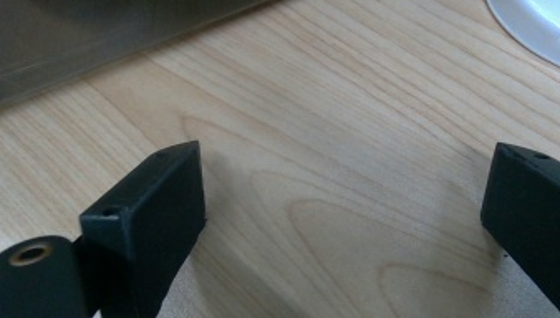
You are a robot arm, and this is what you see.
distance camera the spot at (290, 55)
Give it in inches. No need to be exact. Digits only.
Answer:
5
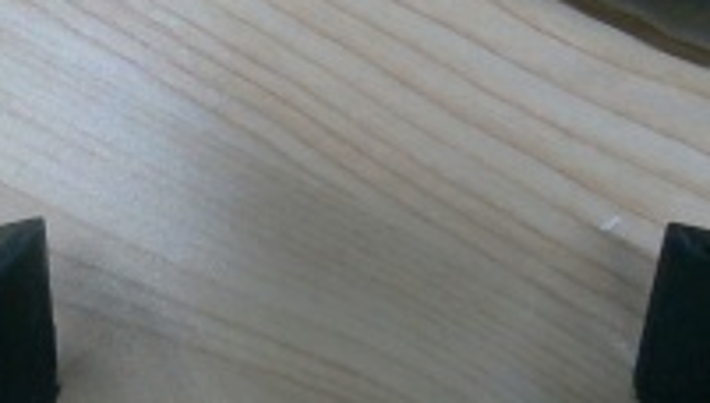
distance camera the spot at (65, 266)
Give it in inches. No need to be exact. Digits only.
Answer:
4
